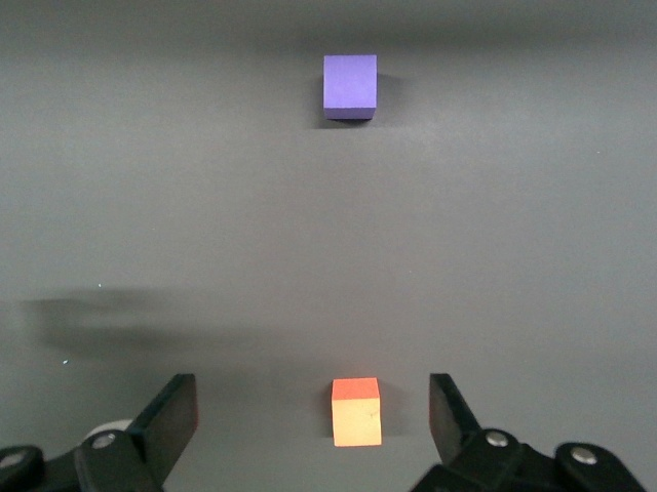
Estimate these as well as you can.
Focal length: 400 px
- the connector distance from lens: Not found
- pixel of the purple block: (351, 86)
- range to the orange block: 50.4 cm
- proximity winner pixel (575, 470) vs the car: Not in view
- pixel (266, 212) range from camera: 53.7 cm
